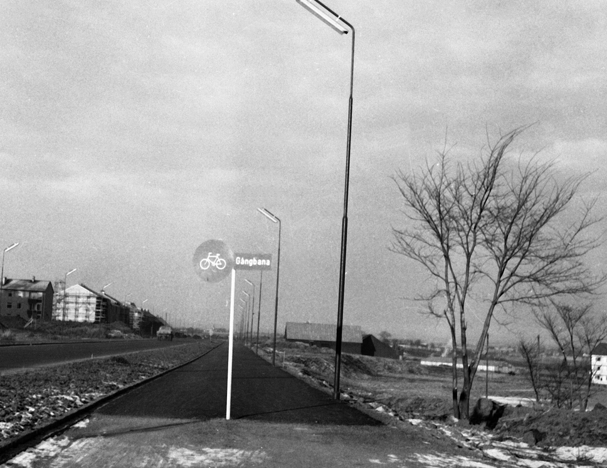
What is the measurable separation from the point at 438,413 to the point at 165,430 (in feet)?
45.7

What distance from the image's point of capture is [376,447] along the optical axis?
10299 millimetres

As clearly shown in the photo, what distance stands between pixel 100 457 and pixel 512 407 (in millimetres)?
16320

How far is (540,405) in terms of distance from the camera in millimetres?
24564

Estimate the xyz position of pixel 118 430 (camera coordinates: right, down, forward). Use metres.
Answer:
(-2.92, 3.12, 10.82)

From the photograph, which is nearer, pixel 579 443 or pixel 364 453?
pixel 364 453

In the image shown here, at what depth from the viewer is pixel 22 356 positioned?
32802 millimetres

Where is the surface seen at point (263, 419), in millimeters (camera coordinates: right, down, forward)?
(-763, 3556, 13169)

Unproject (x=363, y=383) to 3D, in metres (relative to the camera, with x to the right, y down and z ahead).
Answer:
(3.93, 9.85, 45.42)

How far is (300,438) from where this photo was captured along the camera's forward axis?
10.8 m

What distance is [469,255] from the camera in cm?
1708

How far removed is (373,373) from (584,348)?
142 feet

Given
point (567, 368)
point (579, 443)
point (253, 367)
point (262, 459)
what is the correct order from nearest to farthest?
point (262, 459) < point (579, 443) < point (567, 368) < point (253, 367)

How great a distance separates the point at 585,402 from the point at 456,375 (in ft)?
34.2

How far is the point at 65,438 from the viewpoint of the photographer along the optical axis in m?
9.95

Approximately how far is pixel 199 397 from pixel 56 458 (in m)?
9.03

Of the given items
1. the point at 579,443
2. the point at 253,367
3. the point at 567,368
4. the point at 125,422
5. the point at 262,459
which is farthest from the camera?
the point at 253,367

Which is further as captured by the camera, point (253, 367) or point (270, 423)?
point (253, 367)

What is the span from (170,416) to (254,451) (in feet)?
13.2

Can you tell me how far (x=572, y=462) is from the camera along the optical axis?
11.2 meters

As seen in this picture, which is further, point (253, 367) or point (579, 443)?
point (253, 367)

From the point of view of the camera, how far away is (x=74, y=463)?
802cm

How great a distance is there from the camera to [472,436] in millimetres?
14281
